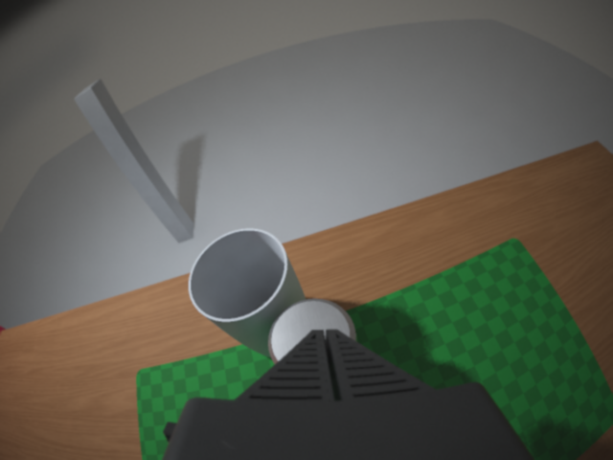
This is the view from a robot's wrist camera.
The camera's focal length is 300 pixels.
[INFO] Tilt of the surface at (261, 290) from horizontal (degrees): 85
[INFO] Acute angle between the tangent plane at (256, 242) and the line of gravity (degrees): 0
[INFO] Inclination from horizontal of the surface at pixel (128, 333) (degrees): 0
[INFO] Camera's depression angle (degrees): 49
